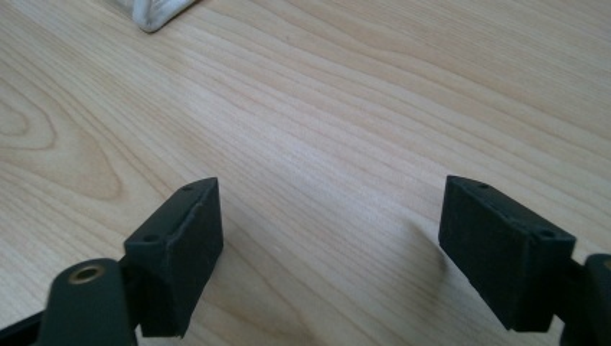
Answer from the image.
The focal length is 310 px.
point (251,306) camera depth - 9.7 centimetres
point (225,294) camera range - 9.9 centimetres
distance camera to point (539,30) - 16.8 centimetres
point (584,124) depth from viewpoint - 13.9 centimetres
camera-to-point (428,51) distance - 15.7 centimetres
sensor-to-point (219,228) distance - 9.8 centimetres
